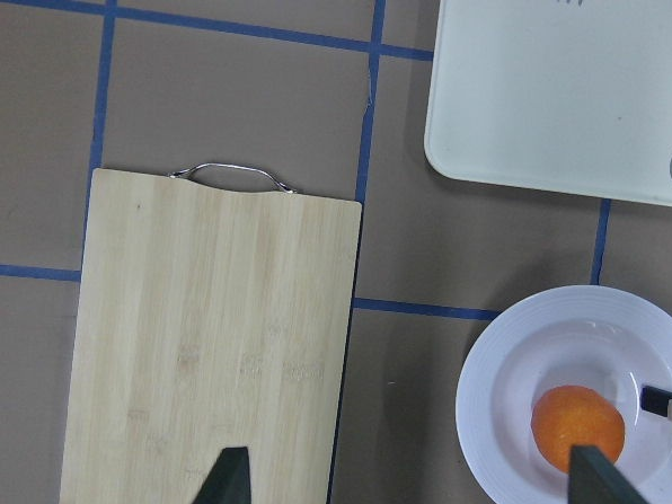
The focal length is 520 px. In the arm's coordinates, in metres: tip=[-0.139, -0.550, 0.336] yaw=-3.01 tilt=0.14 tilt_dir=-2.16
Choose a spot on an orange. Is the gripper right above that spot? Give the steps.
Orange: pixel (572, 416)
Going straight down, the gripper lands at: (347, 331)
Gap right in the image ~ 0.188 m
Gap up in the image ~ -0.071 m
Image right, in the arm's axes = (cos(yaw), sin(yaw)) = (cos(-3.01), sin(-3.01)) = (-0.991, -0.131)
Image up, in the arm's axes = (-sin(yaw), cos(yaw)) = (0.131, -0.991)
Move = gap right * image right + gap up * image up = 0.188 * (-0.991, -0.131) + (-0.071) * (0.131, -0.991) = (-0.196, 0.046) m
Target = tip + move = (-0.139, -0.550) + (-0.196, 0.046) = (-0.335, -0.504) m
Length of the move = sqrt((-0.196)**2 + 0.046**2) = 0.201 m
Lined up (within 0.02 m)? 0.201 >= 0.02, so no
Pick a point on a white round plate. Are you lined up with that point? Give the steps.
White round plate: pixel (602, 338)
Going straight down, the gripper lands at: (347, 331)
Gap right in the image ~ 0.239 m
Gap up in the image ~ -0.011 m
Image right, in the arm's axes = (cos(yaw), sin(yaw)) = (cos(-3.01), sin(-3.01)) = (-0.991, -0.131)
Image up, in the arm's axes = (-sin(yaw), cos(yaw)) = (0.131, -0.991)
Move = gap right * image right + gap up * image up = 0.239 * (-0.991, -0.131) + (-0.011) * (0.131, -0.991) = (-0.238, -0.020) m
Target = tip + move = (-0.139, -0.550) + (-0.238, -0.020) = (-0.377, -0.570) m
Length of the move = sqrt((-0.238)**2 + (-0.020)**2) = 0.239 m
Lined up (within 0.02 m)? 0.239 >= 0.02, so no
